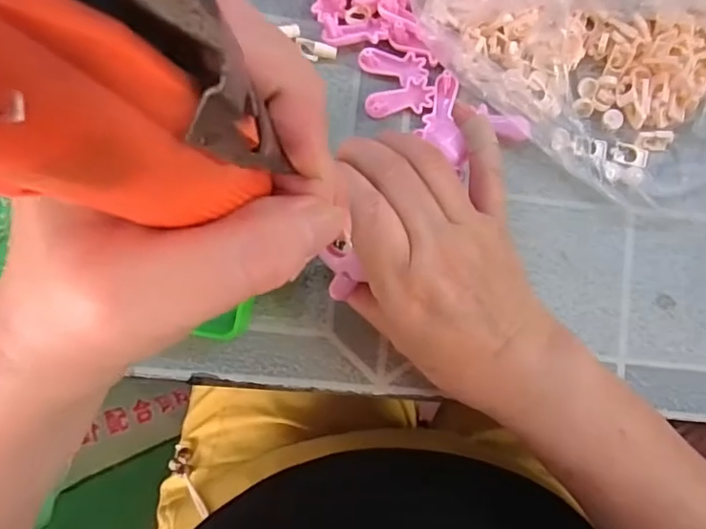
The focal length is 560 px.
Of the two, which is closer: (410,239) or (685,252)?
(410,239)

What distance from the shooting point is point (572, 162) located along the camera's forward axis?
308mm

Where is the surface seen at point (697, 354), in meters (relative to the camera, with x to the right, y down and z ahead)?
(0.204, 0.053, 0.305)

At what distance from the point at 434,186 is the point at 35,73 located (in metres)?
0.200

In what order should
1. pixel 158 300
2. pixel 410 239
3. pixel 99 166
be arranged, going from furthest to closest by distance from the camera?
pixel 410 239 → pixel 158 300 → pixel 99 166

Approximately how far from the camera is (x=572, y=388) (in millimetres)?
260

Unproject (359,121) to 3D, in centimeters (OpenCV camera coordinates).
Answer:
(0.6, -8.4, 32.9)

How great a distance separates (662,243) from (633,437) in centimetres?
12.1

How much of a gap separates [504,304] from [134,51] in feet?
0.708

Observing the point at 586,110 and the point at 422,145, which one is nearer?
the point at 422,145

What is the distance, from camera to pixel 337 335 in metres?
0.317

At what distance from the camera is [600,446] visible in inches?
9.89

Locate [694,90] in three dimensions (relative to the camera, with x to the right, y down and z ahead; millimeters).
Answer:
(197, -101, 297)

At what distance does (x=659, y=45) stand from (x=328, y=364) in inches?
10.38

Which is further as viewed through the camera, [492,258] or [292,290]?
[292,290]

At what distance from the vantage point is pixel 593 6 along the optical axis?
31.1 cm

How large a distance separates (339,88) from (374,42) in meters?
0.033

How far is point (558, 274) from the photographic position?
0.314 meters

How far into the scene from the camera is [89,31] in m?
0.068

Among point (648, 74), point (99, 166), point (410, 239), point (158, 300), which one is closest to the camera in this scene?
point (99, 166)

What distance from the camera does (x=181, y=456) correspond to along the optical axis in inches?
17.02

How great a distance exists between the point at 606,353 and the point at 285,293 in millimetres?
188

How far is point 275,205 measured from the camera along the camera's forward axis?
0.140 metres
